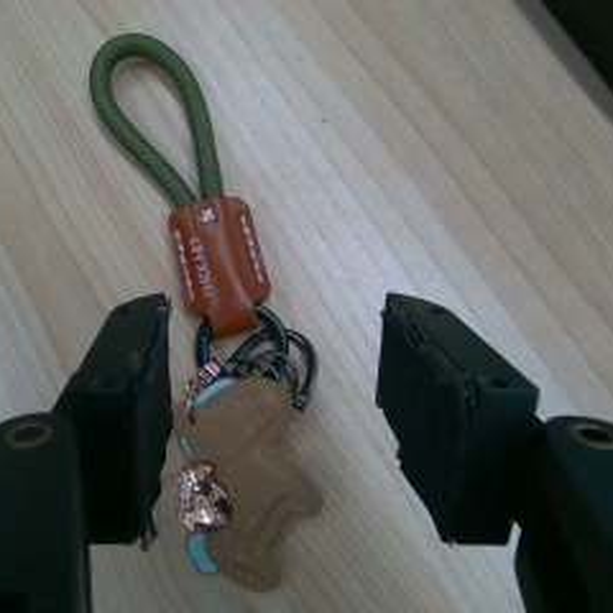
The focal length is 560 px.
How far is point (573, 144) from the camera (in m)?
0.169
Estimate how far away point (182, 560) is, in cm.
15.8
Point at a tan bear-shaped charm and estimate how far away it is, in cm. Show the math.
Pixel: (243, 417)
Opposite edges: (230, 387), (278, 578)
Span in pixels = √((278 - 230)² + (578 - 387)²) = 197 px
Real span ≈ 5.3 cm
Distance from the camera = focal length × real span / span in pixels = 560 × 5.3 / 197 = 15.1 cm
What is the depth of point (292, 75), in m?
0.181
